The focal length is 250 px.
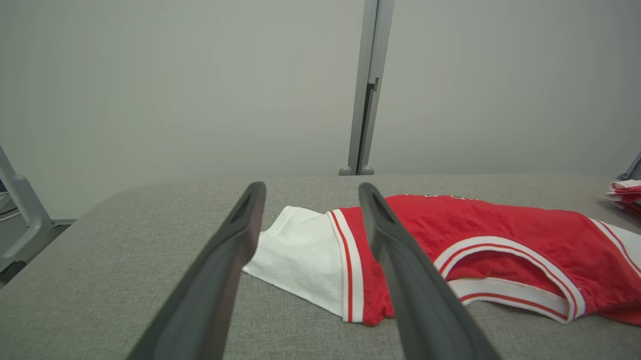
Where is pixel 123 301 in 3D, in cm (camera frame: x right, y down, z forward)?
(-19.1, 12.9, 22.6)

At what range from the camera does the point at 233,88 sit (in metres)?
0.63

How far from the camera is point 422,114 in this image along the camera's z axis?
704 mm

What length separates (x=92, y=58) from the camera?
0.57 meters

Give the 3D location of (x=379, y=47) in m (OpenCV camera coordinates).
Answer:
(0.149, -0.308, 0.610)

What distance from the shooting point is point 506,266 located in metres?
0.23

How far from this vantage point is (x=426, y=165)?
0.79m

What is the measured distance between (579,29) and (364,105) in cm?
60.9

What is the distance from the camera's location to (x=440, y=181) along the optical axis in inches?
18.07

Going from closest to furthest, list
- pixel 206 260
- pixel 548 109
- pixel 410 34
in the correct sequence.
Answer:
pixel 206 260 → pixel 410 34 → pixel 548 109

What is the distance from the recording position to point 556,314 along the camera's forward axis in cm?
21.6

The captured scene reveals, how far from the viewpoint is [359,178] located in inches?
18.34

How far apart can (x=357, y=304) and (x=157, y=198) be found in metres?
0.36

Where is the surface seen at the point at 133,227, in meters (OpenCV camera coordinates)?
(-0.257, 0.079, 0.327)

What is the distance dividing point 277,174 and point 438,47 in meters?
0.56

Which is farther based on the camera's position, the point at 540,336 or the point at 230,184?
the point at 230,184

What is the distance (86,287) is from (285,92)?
543 mm

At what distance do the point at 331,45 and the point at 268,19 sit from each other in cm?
15.9

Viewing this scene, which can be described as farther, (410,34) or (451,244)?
(410,34)

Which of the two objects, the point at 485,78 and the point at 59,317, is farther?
the point at 485,78

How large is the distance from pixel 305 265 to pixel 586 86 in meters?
0.99

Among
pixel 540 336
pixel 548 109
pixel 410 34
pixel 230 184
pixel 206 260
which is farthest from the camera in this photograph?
pixel 548 109

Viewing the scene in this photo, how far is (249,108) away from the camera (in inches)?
25.90
